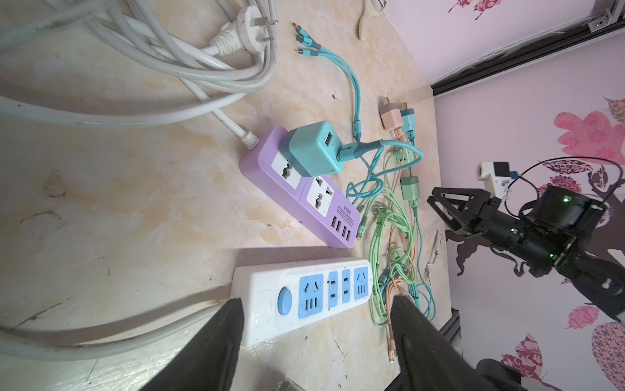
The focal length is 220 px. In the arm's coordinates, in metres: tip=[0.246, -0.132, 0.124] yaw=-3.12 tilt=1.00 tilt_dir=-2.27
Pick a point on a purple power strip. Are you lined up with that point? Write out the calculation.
Purple power strip: at (335, 228)
Where the gripper would land if it went straight down: (208, 279)
Error right in the picture ≈ 0.123 m
Error up in the picture ≈ 0.038 m
Picture right, in the arm's axes = (cos(yaw), sin(yaw)) = (cos(-3.12), sin(-3.12)) = (-1.000, -0.022)
Picture up, in the arm's axes = (-sin(yaw), cos(yaw)) = (0.022, -1.000)
Move = error right × picture right + error up × picture up = 0.123 × (-1.000, -0.022) + 0.038 × (0.022, -1.000) = (-0.122, -0.041) m
New position = tip + move = (0.246, -0.132) + (-0.122, -0.041) = (0.124, -0.173) m
Length of the move = √((-0.122)² + (-0.041)²) = 0.129 m
Lined up (within 0.02 m)? 0.129 ≥ 0.02, so no
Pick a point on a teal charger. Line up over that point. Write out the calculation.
Teal charger: at (311, 145)
Where the gripper would land if it went straight down: (208, 279)
Error right in the picture ≈ 0.043 m
Error up in the picture ≈ 0.097 m
Picture right, in the arm's axes = (cos(yaw), sin(yaw)) = (cos(-3.12), sin(-3.12)) = (-1.000, -0.022)
Picture up, in the arm's axes = (-sin(yaw), cos(yaw)) = (0.022, -1.000)
Move = error right × picture right + error up × picture up = 0.043 × (-1.000, -0.022) + 0.097 × (0.022, -1.000) = (-0.041, -0.098) m
New position = tip + move = (0.246, -0.132) + (-0.041, -0.098) = (0.205, -0.230) m
Length of the move = √((-0.041)² + (-0.098)²) = 0.106 m
Lined up to begin with (within 0.02 m)? 0.106 ≥ 0.02, so no
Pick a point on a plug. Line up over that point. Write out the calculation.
Plug: at (391, 109)
Where the gripper would land if it went straight down: (208, 279)
Error right in the picture ≈ 0.302 m
Error up in the picture ≈ 0.255 m
Picture right, in the arm's axes = (cos(yaw), sin(yaw)) = (cos(-3.12), sin(-3.12)) = (-1.000, -0.022)
Picture up, in the arm's axes = (-sin(yaw), cos(yaw)) = (0.022, -1.000)
Move = error right × picture right + error up × picture up = 0.302 × (-1.000, -0.022) + 0.255 × (0.022, -1.000) = (-0.296, -0.262) m
New position = tip + move = (0.246, -0.132) + (-0.296, -0.262) = (-0.050, -0.394) m
Length of the move = √((-0.296)² + (-0.262)²) = 0.395 m
Lined up to begin with (within 0.02 m)? 0.395 ≥ 0.02, so no
